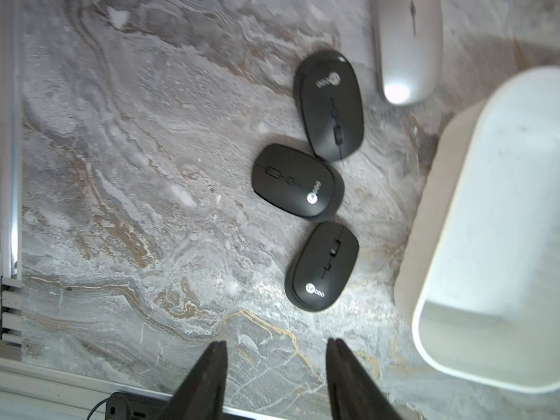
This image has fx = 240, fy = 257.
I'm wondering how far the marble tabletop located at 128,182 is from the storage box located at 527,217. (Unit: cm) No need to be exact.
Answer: ~43 centimeters.
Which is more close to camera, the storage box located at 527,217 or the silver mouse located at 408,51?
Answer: The silver mouse.
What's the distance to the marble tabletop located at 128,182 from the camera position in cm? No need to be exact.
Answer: ~26 centimeters.
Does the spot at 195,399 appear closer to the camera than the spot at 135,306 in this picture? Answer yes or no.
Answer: Yes.
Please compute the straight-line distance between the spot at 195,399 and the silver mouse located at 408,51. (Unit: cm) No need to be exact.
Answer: ~28 centimeters.
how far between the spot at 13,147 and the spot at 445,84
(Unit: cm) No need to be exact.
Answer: ~47 centimeters.
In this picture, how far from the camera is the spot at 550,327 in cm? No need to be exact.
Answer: ~23 centimeters.
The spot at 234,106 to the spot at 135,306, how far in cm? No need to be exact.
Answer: ~25 centimeters.
